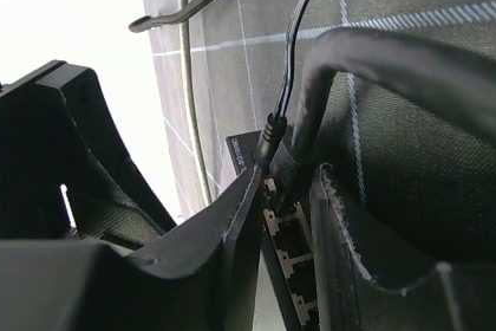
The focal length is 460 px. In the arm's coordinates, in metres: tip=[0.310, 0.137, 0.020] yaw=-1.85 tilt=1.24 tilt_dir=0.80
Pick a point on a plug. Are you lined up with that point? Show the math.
Plug: pixel (272, 144)
Going straight down, the gripper lands at: (285, 181)
Error right in the image ~ 0.000 m
Error up in the image ~ 0.015 m
Image right, in the arm's axes = (cos(yaw), sin(yaw)) = (cos(-1.85), sin(-1.85)) = (-0.276, -0.961)
Image up, in the arm's axes = (-sin(yaw), cos(yaw)) = (0.961, -0.276)
Move = error right * image right + error up * image up = 0.000 * (-0.276, -0.961) + 0.015 * (0.961, -0.276) = (0.014, -0.004) m
New position = tip + move = (0.310, 0.137) + (0.014, -0.004) = (0.324, 0.133) m
Distance to move = sqrt(0.014**2 + (-0.004)**2) = 0.015 m
Lined up (within 0.02 m)? 0.015 < 0.02, so yes
